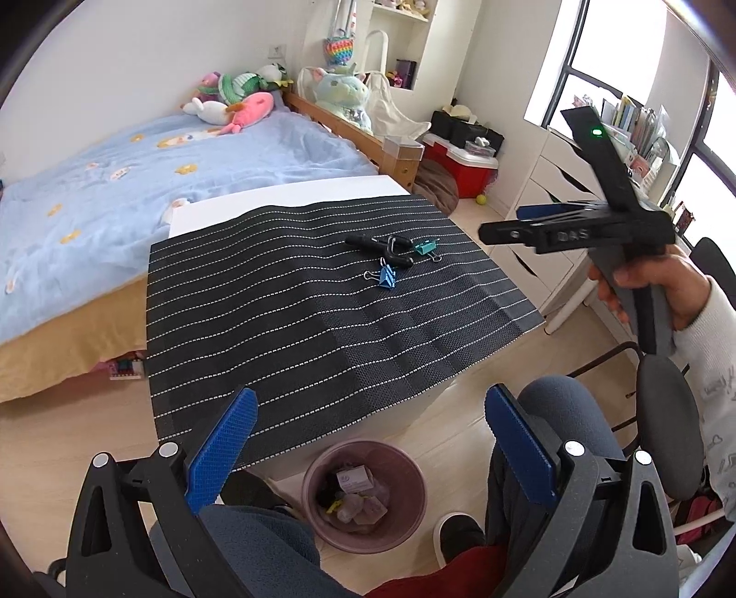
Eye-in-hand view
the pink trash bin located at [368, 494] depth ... 0.53 m.
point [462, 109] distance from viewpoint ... 1.36 m.
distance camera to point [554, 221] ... 0.16 m.
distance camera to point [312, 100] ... 1.00 m.
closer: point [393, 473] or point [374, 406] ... Point [374, 406].
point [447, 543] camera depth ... 0.44 m.
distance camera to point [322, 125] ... 0.77 m.
